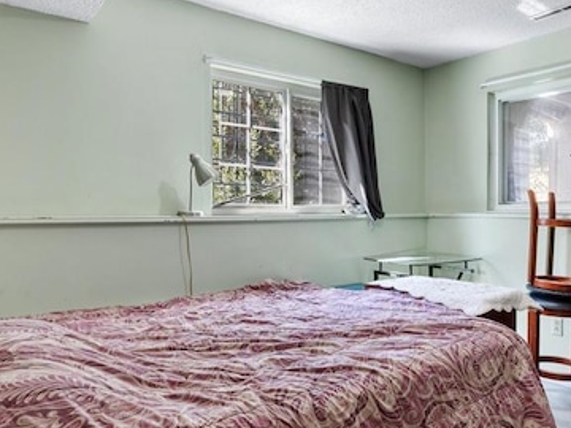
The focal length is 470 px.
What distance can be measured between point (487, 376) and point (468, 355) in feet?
0.38

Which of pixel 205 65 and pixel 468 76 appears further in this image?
pixel 468 76

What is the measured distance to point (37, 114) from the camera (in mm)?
2463

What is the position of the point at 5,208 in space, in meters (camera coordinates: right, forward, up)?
(-1.31, 2.38, 0.03)

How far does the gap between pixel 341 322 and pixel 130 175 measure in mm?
1487

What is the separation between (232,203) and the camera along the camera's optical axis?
3.14 metres

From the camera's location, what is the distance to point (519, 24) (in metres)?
3.06

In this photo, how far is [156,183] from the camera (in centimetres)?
280

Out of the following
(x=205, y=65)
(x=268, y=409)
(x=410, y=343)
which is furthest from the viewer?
(x=205, y=65)

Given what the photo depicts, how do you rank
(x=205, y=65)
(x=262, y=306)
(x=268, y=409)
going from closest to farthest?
(x=268, y=409) → (x=262, y=306) → (x=205, y=65)

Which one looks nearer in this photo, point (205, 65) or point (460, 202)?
point (205, 65)

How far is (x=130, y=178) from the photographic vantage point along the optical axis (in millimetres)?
2715

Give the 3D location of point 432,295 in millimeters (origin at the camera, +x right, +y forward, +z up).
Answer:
(737, 2287, -408)

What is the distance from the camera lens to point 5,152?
2.39 meters

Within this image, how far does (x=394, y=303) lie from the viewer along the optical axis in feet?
7.34

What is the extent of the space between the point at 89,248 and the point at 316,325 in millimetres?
1323

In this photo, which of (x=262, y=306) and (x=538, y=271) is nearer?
(x=262, y=306)

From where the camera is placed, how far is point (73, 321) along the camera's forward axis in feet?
6.97

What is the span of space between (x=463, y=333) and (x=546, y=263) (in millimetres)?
1804

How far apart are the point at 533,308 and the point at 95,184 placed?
2.35m

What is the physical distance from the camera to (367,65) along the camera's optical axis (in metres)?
3.74

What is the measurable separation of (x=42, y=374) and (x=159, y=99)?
194 cm

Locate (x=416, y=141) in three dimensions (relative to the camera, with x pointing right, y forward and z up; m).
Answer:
(1.16, 4.04, 0.63)
